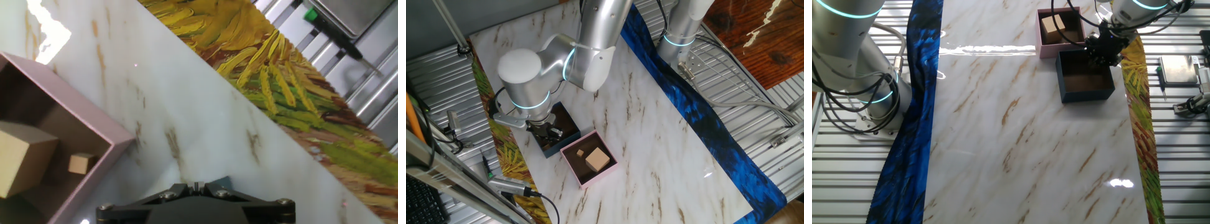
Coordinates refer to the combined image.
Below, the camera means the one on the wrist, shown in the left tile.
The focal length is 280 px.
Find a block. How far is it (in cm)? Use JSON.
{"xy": [22, 155], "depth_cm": 28.0}
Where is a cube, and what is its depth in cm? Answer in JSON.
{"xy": [80, 163], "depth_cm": 31.6}
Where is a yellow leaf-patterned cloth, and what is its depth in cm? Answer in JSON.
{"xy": [261, 69], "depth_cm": 33.2}
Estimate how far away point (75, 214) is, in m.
0.340
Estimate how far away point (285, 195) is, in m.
0.332
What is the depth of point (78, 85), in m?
0.340
